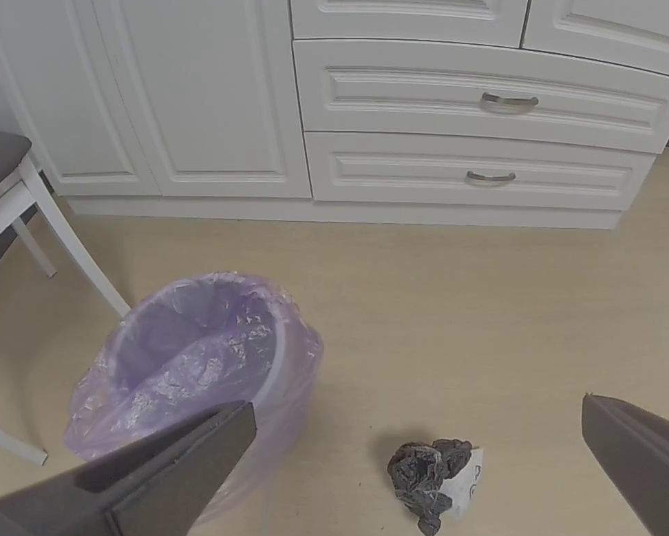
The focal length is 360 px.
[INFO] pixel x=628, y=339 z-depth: 22.8 inches
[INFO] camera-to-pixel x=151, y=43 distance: 23.0 inches
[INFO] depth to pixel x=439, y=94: 22.8 inches
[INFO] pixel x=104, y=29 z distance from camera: 22.3 inches
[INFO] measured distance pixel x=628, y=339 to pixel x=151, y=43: 44.3 inches
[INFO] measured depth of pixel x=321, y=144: 28.0 inches
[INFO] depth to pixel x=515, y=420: 21.1 inches
